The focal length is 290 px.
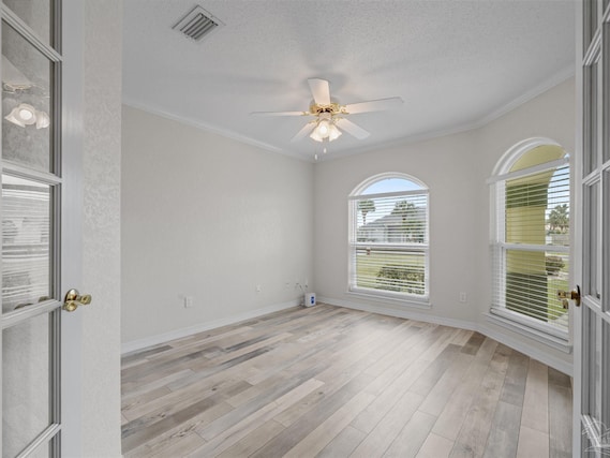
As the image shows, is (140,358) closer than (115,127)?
No

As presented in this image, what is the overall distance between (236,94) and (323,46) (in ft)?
3.66

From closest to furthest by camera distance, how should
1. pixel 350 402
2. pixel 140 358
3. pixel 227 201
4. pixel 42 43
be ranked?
pixel 42 43, pixel 350 402, pixel 140 358, pixel 227 201

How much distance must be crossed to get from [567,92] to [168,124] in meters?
3.92

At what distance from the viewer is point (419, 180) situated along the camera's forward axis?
13.9 feet

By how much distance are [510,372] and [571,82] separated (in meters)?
2.58

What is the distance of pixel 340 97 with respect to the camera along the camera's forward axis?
297cm

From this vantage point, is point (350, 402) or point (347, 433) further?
point (350, 402)

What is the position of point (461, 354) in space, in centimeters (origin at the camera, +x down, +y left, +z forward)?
(129, -160, 303)

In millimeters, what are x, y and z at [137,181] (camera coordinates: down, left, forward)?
(-503, 1789, 3084)

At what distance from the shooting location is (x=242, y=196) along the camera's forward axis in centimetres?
419

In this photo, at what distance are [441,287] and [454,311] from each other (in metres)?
0.33

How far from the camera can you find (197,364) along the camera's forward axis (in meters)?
2.75

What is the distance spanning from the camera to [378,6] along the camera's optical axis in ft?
5.89

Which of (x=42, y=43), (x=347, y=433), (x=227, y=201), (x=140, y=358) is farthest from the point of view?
(x=227, y=201)

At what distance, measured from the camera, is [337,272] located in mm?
5075

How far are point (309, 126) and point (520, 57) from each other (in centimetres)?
179

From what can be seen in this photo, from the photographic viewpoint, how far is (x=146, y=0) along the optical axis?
1716 mm

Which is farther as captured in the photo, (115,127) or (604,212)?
(115,127)

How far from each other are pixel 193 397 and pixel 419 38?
310 cm

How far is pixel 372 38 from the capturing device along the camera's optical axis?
6.80 feet

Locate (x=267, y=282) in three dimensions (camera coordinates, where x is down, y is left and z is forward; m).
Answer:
(0.83, 0.59, 4.53)

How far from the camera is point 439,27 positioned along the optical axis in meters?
1.98
